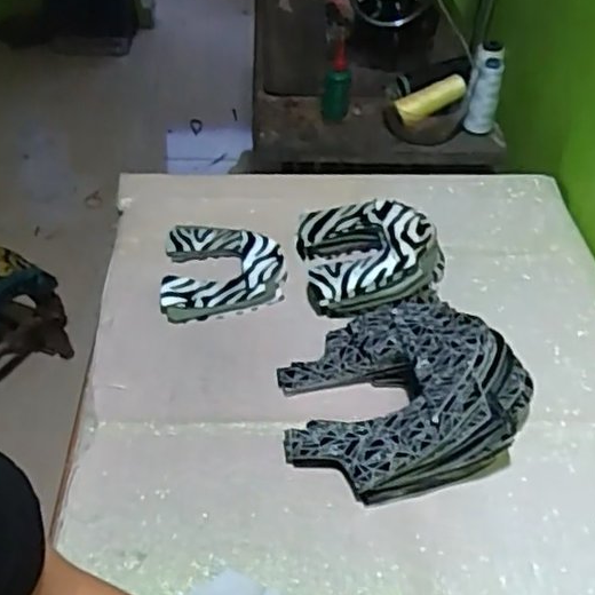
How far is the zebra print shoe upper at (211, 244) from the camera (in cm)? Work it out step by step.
Endpoints: (162, 279), (285, 279)
Physical size ≈ 15.1 cm
Apparent size = 285 − 162 = 123 px
Focal length ≈ 720 px
Distance from the camera = focal length × physical size ÷ apparent size = 720 × 15.1 ÷ 123 = 88.4 cm
